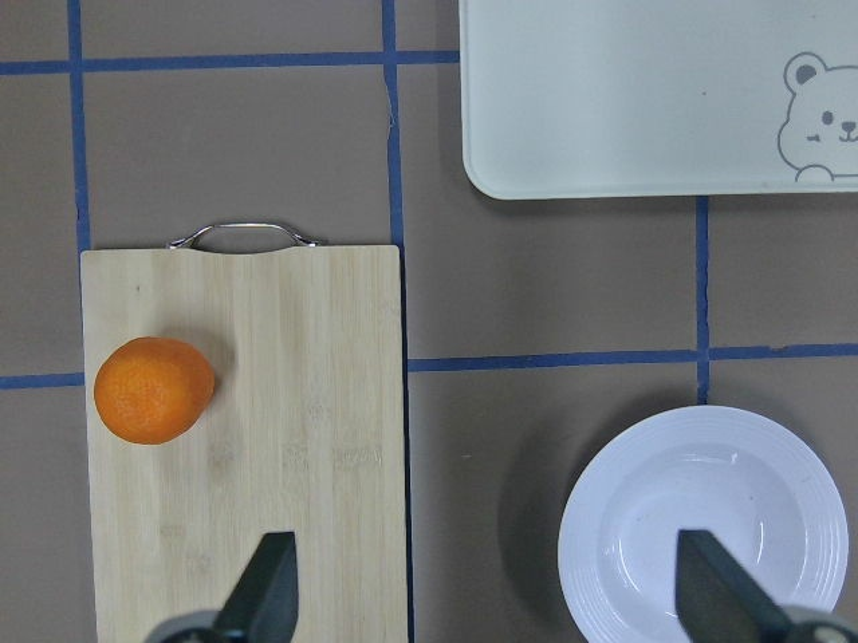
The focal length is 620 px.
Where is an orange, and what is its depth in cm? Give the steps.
Location: (154, 389)
Edges: (112, 430), (195, 347)
Size in the image = √((195 - 112)² + (430 - 347)²) = 117 px
True size ≈ 7.7 cm
Depth = focal length · true size / size in the image = 620 · 7.7 / 117 = 40.8 cm
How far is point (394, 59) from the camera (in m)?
0.484
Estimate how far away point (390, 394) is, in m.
0.484
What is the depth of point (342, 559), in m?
0.489
